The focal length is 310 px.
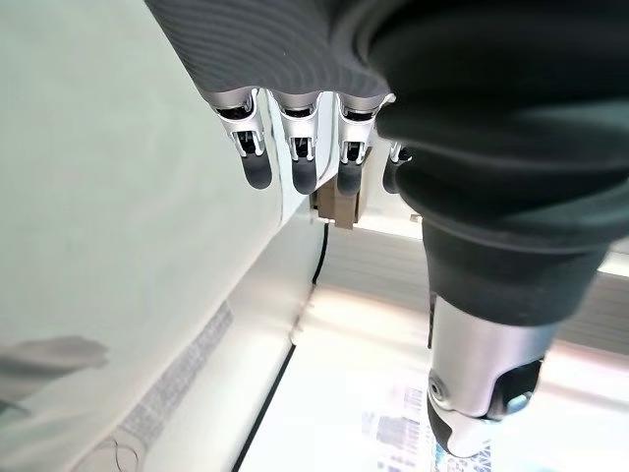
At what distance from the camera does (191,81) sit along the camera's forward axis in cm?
38.0

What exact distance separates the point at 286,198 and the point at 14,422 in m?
0.567

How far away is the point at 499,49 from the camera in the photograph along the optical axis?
4.1cm

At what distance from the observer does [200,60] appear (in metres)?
0.076

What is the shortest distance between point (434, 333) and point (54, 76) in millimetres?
350

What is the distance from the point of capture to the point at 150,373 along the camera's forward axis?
0.463m

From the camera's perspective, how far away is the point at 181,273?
43.8cm

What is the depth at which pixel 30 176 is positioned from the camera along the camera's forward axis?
0.835 feet

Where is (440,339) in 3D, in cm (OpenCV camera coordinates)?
(2.9, 2.1, 7.5)

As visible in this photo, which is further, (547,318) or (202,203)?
(202,203)

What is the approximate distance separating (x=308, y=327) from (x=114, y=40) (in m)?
2.242

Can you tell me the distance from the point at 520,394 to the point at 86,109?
373 millimetres

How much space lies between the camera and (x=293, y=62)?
2.81 inches

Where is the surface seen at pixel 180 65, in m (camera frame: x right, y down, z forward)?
(-0.165, -0.218, 0.357)

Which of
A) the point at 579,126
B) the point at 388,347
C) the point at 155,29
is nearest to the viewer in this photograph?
the point at 579,126

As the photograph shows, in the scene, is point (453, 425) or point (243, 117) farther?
point (243, 117)

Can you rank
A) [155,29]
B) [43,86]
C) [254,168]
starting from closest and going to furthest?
[254,168] < [43,86] < [155,29]

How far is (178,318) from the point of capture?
46.1cm

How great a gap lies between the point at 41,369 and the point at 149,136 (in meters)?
0.285

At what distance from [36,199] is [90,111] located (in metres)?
0.093

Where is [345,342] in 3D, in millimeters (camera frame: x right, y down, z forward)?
(180, 688, 2322)

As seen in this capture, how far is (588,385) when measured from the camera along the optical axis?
1.961m

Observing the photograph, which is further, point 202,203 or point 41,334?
point 202,203
